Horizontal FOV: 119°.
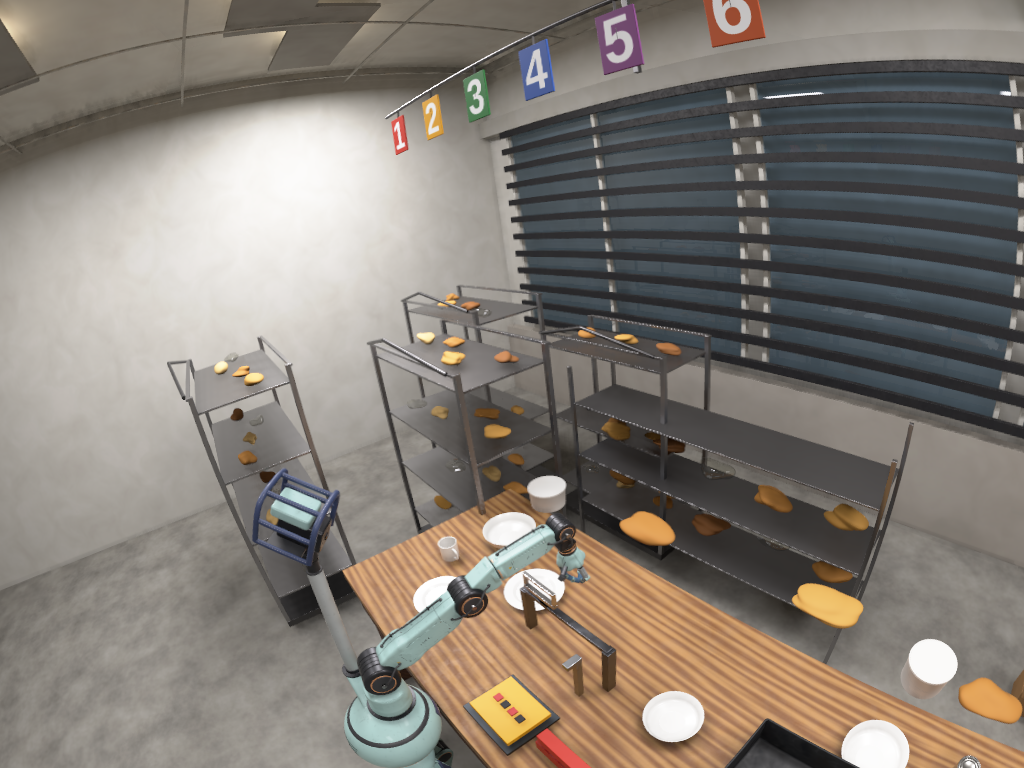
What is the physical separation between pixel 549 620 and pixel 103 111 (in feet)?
17.721

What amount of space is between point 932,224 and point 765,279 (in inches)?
54.62

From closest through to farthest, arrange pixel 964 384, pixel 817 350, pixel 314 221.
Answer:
pixel 964 384, pixel 817 350, pixel 314 221

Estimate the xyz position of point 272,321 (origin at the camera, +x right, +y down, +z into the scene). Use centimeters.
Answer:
(-242.1, -63.2, 455.7)

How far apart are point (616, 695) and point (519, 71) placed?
5630 mm

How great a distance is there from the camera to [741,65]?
2.783 m

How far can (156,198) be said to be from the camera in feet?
11.660

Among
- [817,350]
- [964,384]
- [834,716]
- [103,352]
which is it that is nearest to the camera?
[834,716]

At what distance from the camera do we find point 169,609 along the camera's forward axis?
118.46 inches

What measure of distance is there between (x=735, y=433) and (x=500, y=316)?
1.825 m

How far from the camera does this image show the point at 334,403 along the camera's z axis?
16.918 ft

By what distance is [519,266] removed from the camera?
5.938 metres

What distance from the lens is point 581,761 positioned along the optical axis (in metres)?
1.137

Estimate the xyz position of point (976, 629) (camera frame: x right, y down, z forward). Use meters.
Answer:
(2.834, 1.498, 1.772)

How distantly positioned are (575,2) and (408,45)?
169.5 centimetres

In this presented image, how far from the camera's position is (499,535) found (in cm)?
236.8

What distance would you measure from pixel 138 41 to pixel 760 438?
4790 mm

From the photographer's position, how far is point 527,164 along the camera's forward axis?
493.8 cm

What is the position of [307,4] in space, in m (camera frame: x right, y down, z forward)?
(-1.366, -2.535, 2.407)

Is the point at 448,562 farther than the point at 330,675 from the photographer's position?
No

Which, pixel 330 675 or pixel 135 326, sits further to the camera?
pixel 135 326

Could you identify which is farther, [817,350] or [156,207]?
[156,207]

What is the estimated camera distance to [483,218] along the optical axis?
5775 millimetres
